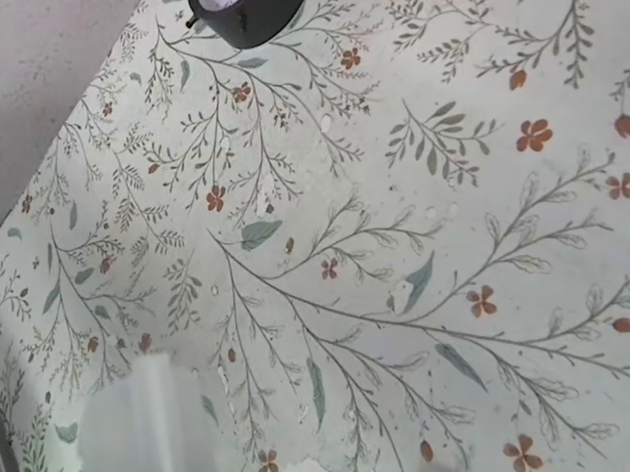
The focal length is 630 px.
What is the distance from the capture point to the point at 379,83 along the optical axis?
0.382 meters

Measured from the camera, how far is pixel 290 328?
37.0cm

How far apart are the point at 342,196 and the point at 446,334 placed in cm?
9.9

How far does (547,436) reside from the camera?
284mm

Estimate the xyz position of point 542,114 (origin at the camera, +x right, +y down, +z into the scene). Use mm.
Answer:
(109, -57, 321)

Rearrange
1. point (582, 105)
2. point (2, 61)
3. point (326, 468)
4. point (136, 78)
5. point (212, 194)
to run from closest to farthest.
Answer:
point (582, 105), point (326, 468), point (212, 194), point (136, 78), point (2, 61)

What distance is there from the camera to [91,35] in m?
0.630

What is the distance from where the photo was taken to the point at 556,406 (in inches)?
11.23

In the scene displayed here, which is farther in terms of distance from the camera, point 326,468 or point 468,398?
point 326,468

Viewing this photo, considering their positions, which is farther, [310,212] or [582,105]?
[310,212]

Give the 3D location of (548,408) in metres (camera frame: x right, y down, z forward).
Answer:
(0.095, 0.066, 0.287)

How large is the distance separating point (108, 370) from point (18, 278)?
16.7 centimetres

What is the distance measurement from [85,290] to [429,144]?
29.5 centimetres

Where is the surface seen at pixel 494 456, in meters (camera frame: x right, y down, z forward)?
(0.075, 0.087, 0.293)

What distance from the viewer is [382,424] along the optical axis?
1.064ft

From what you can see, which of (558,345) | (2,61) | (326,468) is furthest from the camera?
(2,61)

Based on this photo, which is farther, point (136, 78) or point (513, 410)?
point (136, 78)

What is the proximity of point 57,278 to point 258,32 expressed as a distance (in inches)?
10.25

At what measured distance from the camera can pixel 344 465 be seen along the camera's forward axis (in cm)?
32.9

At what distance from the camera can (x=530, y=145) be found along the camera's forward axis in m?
0.322

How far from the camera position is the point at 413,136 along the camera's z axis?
0.360m

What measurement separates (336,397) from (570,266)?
0.129 metres

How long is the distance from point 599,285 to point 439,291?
0.071 meters
